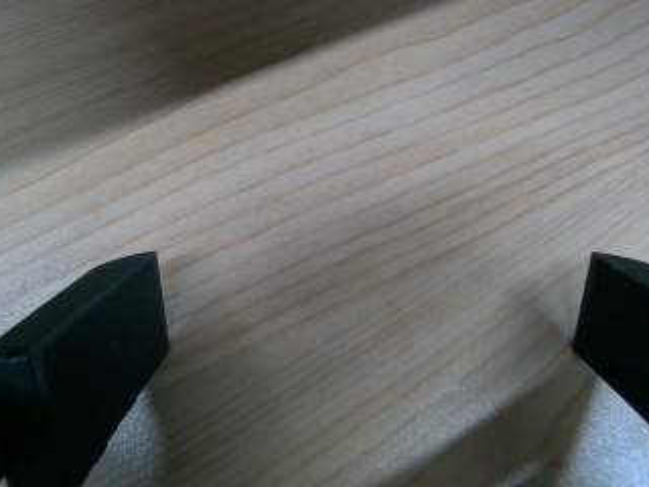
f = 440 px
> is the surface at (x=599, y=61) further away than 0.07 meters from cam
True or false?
true
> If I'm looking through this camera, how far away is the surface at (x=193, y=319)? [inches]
~4.8 inches
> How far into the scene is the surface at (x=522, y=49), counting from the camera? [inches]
~6.2 inches
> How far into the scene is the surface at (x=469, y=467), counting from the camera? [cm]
~11.0 centimeters
